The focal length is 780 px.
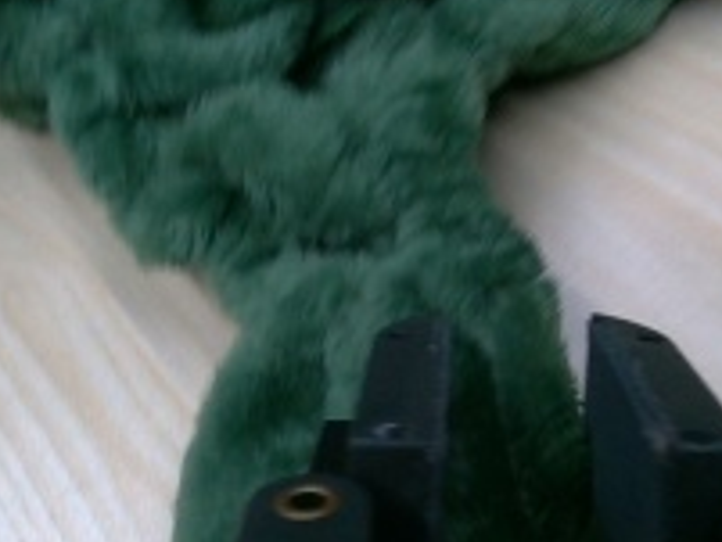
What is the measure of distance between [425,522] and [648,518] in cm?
2.1

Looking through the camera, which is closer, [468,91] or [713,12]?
[468,91]

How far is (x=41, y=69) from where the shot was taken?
0.181 meters

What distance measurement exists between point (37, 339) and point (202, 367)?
0.040 m

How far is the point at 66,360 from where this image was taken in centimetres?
17.2

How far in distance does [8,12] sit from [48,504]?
0.108m

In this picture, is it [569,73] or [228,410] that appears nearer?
[228,410]

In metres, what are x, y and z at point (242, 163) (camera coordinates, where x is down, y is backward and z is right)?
(-0.020, -0.154, -0.022)

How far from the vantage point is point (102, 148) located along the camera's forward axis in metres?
0.169

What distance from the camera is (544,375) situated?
0.097 meters

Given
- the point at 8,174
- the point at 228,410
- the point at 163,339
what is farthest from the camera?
the point at 8,174

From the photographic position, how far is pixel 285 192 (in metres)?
0.150

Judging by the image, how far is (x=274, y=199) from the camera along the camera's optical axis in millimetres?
151

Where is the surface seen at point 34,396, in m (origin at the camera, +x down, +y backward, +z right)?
(0.027, -0.169, -0.068)

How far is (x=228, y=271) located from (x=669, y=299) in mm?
87

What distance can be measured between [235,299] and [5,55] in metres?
0.084

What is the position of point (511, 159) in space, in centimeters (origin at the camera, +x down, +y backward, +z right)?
(-2.5, -17.7, 3.5)

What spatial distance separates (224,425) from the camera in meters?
0.108

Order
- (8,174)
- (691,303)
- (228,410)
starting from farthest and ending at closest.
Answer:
1. (8,174)
2. (691,303)
3. (228,410)

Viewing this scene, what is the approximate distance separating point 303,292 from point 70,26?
0.303ft

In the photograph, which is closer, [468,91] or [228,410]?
[228,410]

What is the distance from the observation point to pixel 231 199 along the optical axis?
15.7cm

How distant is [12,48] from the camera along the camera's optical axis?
0.184m
